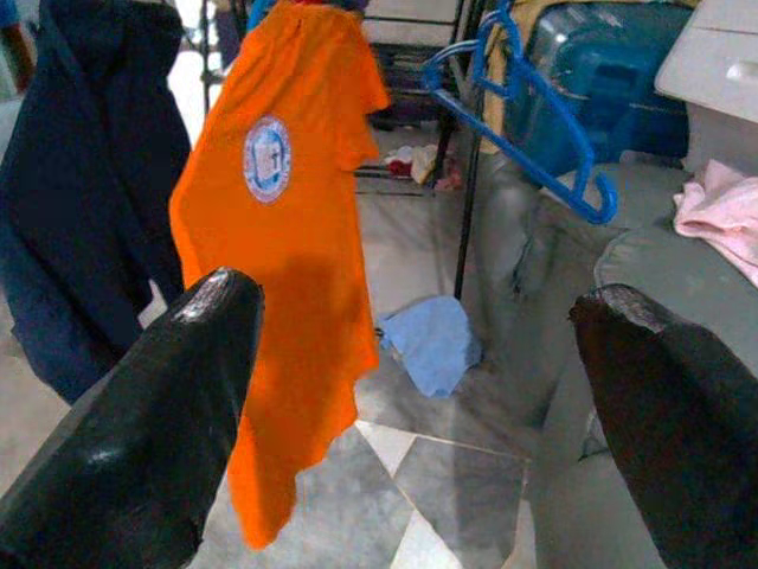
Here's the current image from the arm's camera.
**depth from camera for the blue cloth at (435, 343)
A. 1604 millimeters
B. 1097 millimeters**
B.

**Is the width of the blue cloth at (435, 343) above 400 millimeters?
A. No
B. Yes**
A.

